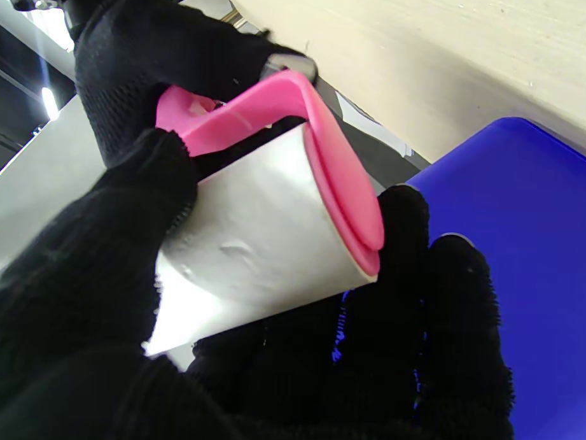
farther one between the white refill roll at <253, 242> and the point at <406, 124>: The point at <406, 124>
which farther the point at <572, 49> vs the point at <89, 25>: The point at <572, 49>
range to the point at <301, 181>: 8.6cm
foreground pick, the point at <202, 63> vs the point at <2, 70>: The point at <202, 63>
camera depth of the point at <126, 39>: 12.7cm
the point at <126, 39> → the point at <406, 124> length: 41.2cm
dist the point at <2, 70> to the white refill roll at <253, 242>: 645.0cm
